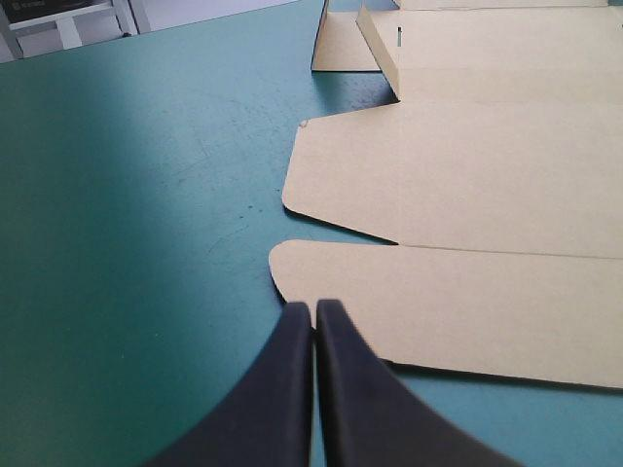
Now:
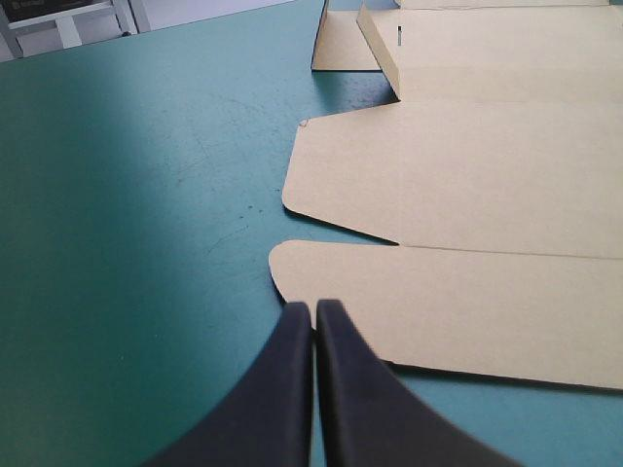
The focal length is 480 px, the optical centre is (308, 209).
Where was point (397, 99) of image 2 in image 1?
[397, 100]
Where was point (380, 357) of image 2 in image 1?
[379, 357]
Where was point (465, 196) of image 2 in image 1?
[465, 196]
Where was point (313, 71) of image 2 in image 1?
[313, 72]
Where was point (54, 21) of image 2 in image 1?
[54, 22]
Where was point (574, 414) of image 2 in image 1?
[574, 414]
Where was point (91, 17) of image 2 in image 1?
[92, 18]
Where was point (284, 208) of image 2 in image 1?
[284, 208]
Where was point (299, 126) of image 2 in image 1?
[299, 127]
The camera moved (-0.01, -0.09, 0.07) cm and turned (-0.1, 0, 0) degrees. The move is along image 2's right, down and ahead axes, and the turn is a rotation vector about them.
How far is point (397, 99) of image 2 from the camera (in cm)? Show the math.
Match in image 1: (397, 100)
Lens distortion: small
Corrected for the turn = (397, 100) rotated by (0.1, 0, 0) degrees = (397, 99)
Shift in x = 397 - 397 = 0 px, too small to triangulate
Estimated depth ≈ 52.2 cm
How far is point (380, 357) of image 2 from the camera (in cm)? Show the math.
Match in image 1: (379, 357)
Lens distortion: small
Corrected for the turn = (379, 357) rotated by (0.1, 0, 0) degrees = (379, 356)
Shift in x = 379 - 380 = -1 px, too small to triangulate
Estimated depth ≈ 29.6 cm
